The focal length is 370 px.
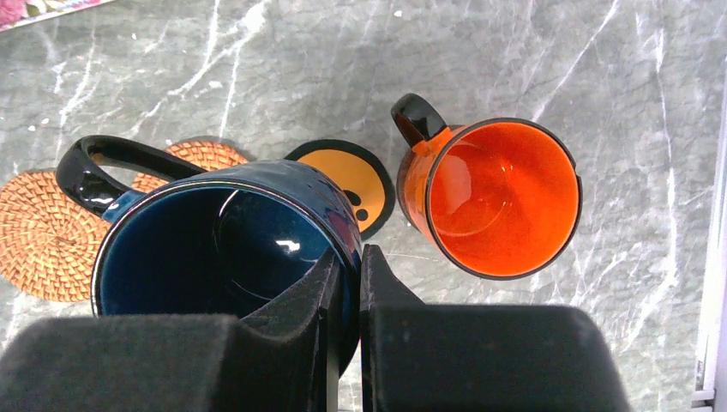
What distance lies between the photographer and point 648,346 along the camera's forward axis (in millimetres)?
328

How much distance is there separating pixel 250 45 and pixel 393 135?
12.0 cm

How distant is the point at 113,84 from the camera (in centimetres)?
26.1

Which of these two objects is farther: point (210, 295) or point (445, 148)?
point (445, 148)

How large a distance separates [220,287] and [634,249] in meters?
0.326

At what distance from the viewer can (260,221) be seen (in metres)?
0.180

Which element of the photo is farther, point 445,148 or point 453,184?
point 453,184

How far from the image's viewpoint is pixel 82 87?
25.9 centimetres

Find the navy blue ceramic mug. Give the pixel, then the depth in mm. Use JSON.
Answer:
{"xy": [214, 249], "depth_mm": 177}

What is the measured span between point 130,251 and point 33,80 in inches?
8.81

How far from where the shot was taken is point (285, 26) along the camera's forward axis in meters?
0.264

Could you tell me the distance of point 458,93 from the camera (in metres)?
0.281

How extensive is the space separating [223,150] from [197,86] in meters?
0.049

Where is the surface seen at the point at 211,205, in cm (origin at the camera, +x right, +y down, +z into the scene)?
(-7.3, 0.1, 16.9)

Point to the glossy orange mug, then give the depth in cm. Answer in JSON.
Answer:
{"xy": [501, 193], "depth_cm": 27.7}

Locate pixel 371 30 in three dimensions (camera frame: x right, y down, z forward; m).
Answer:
(0.001, -0.126, 0.269)

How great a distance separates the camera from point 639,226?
310 mm

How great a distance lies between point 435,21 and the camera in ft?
0.892

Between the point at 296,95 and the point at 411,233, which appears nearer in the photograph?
the point at 296,95
